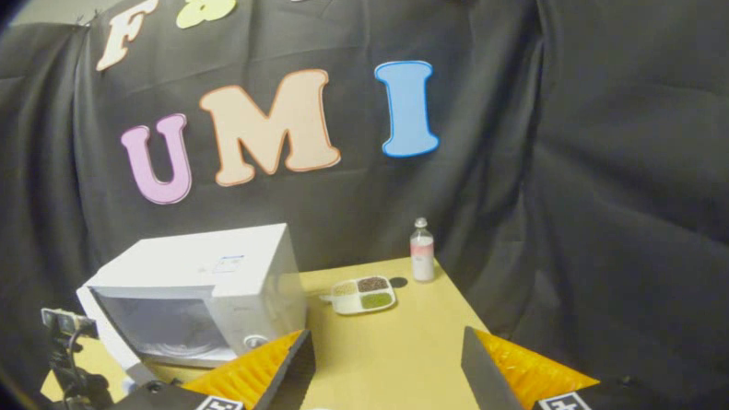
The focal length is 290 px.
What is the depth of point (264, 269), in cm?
43.8
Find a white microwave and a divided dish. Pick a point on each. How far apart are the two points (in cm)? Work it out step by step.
White microwave: pixel (203, 278), depth ≈ 40.3 cm
Divided dish: pixel (364, 295), depth ≈ 72.8 cm
Difference across the image ≈ 27.2 cm
Depth difference = 72.8 − 40.3 = 32.5 cm
Straight-line distance = √(difference across the image² + depth difference²) = √(27.2² + 32.5²) = 42.4 cm
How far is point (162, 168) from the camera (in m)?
0.69
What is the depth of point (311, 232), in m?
0.85
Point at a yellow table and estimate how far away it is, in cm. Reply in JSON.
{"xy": [396, 389], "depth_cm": 42.4}
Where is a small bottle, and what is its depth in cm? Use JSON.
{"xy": [422, 251], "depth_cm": 74.4}
